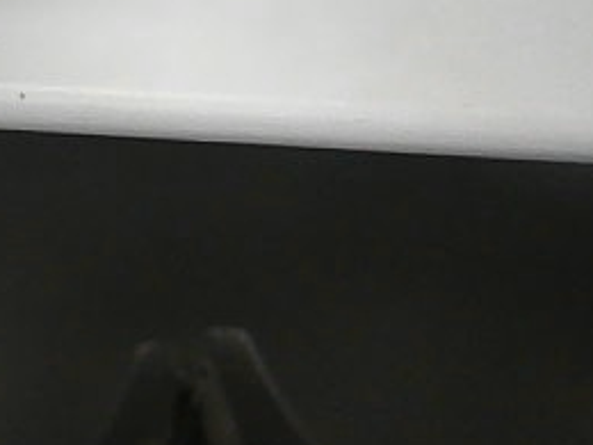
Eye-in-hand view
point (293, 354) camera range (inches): 42.6
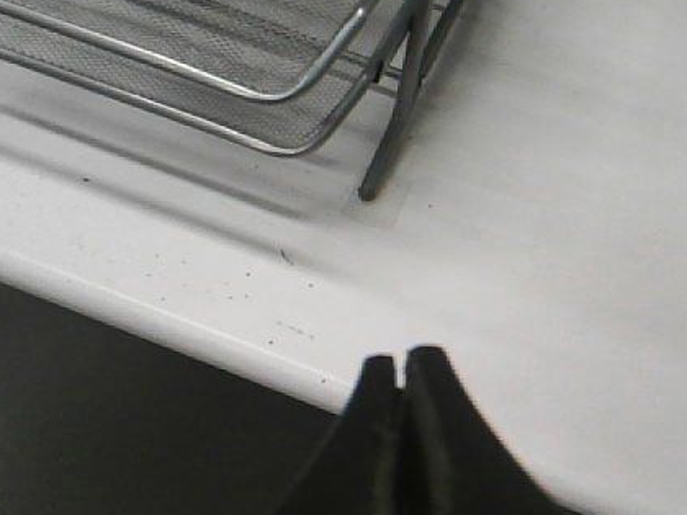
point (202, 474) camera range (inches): 43.7
